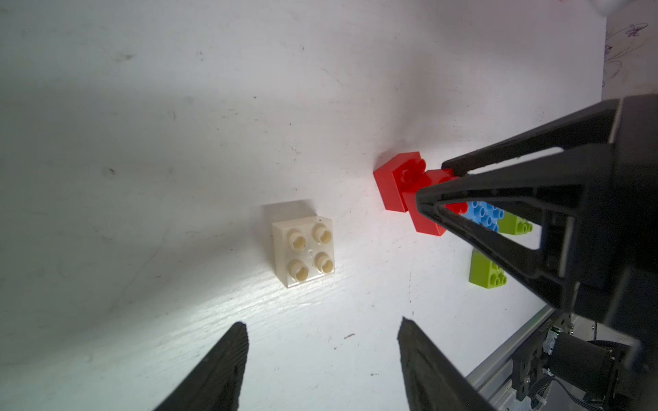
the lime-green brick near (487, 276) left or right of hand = right
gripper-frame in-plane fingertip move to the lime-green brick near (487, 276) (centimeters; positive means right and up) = 16.6, -8.1
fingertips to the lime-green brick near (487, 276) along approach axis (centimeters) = 11.6
